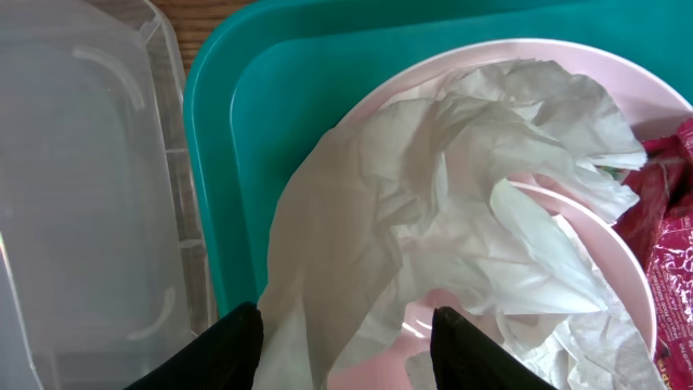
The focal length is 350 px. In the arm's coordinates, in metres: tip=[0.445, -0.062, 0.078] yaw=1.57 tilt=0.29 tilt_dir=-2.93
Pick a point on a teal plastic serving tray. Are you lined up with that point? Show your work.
Teal plastic serving tray: pixel (297, 57)
Going straight down, the gripper lands at: (355, 238)
Error right in the image ≈ -0.027 m
Error up in the image ≈ 0.084 m
Image right, in the arm's axes = (cos(yaw), sin(yaw)) = (cos(1.57), sin(1.57)) = (0.001, 1.000)
Image up, in the arm's axes = (-sin(yaw), cos(yaw)) = (-1.000, 0.001)
Move = error right × image right + error up × image up = -0.027 × (0.001, 1.000) + 0.084 × (-1.000, 0.001) = (-0.084, -0.027) m
Goal = tip + move = (0.445, -0.062) + (-0.084, -0.027) = (0.361, -0.089) m
Distance to move = √((-0.084)² + (-0.027)²) = 0.088 m
Lined up (within 0.02 m)? 0.088 ≥ 0.02, so no
